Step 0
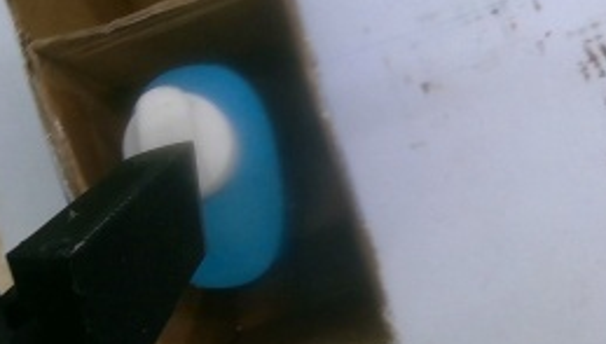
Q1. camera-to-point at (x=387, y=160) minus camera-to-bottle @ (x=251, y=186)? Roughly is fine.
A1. 17 centimeters.

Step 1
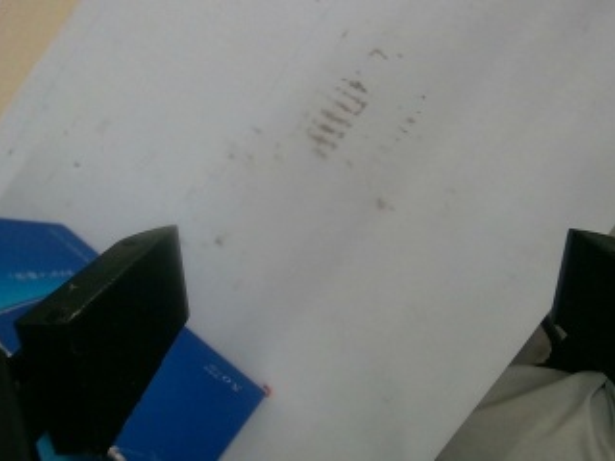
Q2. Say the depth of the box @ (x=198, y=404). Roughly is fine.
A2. 29 centimeters.

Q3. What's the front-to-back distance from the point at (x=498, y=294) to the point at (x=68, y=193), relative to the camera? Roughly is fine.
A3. 6 centimeters.

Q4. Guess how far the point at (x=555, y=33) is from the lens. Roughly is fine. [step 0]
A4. 34 centimeters.

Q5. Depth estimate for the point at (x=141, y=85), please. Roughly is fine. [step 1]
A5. 39 centimeters.

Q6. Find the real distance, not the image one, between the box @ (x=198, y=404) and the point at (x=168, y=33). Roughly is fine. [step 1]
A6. 32 centimeters.

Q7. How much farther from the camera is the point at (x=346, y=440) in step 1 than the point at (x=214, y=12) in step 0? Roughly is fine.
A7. 14 centimeters.

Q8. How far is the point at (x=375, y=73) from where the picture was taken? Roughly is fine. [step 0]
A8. 35 centimeters.

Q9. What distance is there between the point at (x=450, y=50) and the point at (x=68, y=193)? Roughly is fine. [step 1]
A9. 36 centimeters.

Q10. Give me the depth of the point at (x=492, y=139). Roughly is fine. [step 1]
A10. 34 centimeters.

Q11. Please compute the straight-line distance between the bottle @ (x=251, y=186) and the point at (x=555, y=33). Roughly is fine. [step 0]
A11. 28 centimeters.

